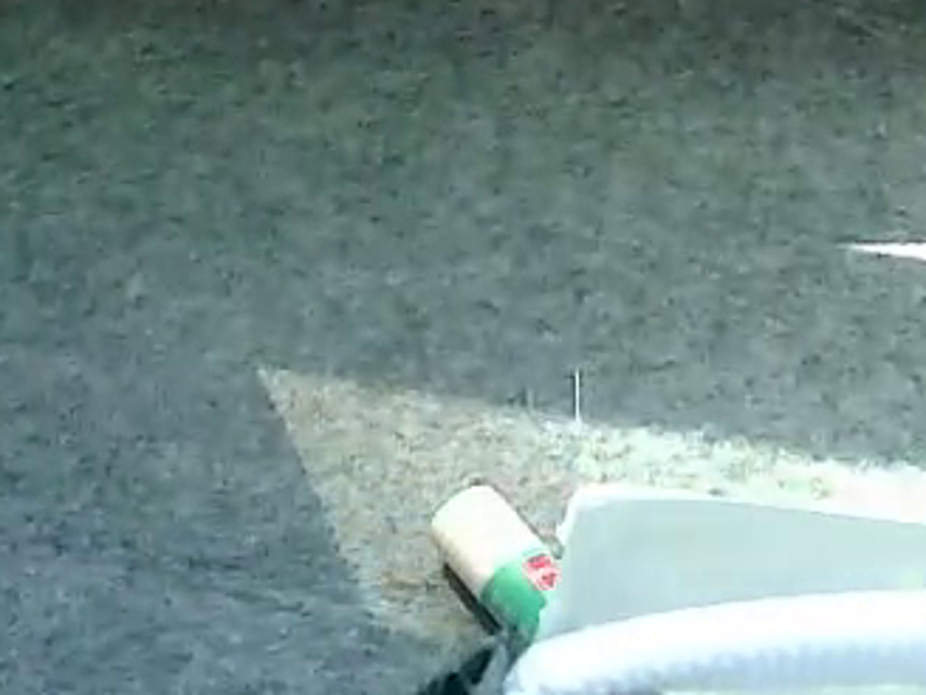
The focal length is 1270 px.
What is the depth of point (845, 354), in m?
0.336
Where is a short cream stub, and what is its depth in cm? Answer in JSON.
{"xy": [484, 552], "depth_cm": 30.2}
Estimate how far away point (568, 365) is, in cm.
33.7
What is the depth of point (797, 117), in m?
0.379
